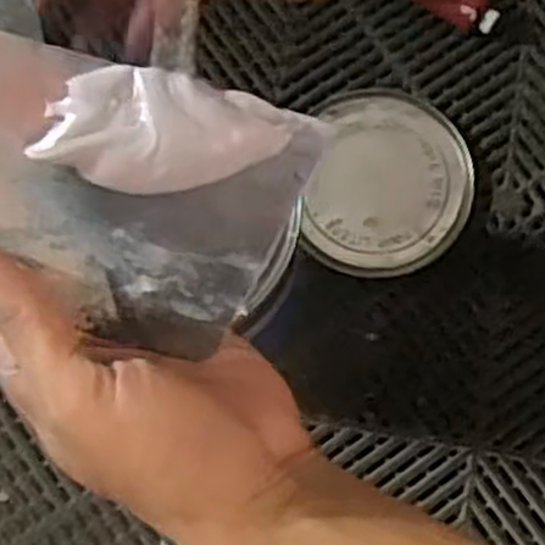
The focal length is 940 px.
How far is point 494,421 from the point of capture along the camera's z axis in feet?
2.375

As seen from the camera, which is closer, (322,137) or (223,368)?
(322,137)

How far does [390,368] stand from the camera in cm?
73.8

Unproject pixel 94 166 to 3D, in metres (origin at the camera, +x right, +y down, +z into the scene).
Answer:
(-0.054, -0.032, 0.292)

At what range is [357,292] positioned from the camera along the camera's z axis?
2.470ft

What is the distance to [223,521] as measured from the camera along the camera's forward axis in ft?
1.002

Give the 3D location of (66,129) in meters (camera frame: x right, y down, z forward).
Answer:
(-0.062, -0.043, 0.290)

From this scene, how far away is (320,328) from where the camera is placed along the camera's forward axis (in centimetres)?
74.2

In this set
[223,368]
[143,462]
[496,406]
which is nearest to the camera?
[143,462]

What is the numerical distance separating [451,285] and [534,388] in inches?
4.10

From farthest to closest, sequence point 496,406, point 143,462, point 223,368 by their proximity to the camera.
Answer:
point 496,406 > point 223,368 > point 143,462

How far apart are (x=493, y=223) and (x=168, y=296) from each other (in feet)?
1.610

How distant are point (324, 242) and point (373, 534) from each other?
45.3 centimetres

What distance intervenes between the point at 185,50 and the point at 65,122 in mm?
264

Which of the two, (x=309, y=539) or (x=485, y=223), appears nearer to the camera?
(x=309, y=539)

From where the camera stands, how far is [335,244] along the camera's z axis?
29.37 inches

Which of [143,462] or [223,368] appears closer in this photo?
[143,462]

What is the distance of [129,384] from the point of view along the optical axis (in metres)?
0.296

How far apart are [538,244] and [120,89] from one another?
53.9 cm

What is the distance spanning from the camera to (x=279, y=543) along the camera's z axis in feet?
1.000

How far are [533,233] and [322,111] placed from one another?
0.198 meters

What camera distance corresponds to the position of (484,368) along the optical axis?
0.736m

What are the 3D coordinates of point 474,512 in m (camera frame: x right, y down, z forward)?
(0.154, 0.183, 0.703)
